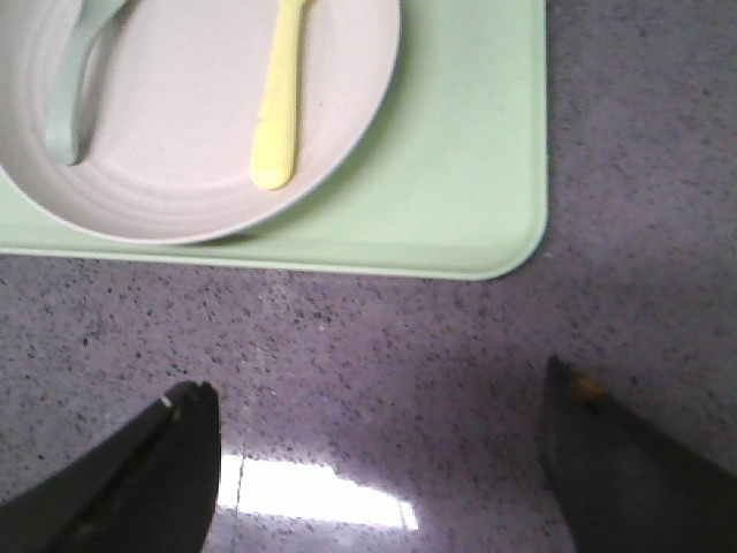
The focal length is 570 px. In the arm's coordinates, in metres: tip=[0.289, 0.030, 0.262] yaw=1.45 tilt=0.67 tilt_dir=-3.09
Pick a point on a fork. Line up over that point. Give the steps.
Fork: pixel (279, 104)
Spot straight below the gripper: (422, 428)
Error right in the picture: about -0.066 m
Error up in the picture: about 0.163 m
Picture right, in the arm's axes = (cos(yaw), sin(yaw)) = (cos(1.45), sin(1.45)) = (0.121, 0.993)
Picture up, in the arm's axes = (-sin(yaw), cos(yaw)) = (-0.993, 0.121)
Move = error right * picture right + error up * picture up = -0.066 * (0.121, 0.993) + 0.163 * (-0.993, 0.121) = (-0.170, -0.046) m
Target = tip + move = (0.289, 0.030) + (-0.170, -0.046) = (0.119, -0.016) m
Distance to move = sqrt((-0.170)^2 + (-0.046)^2) = 0.176 m
Already lined up (within 0.02 m)? 0.176 >= 0.02, so no
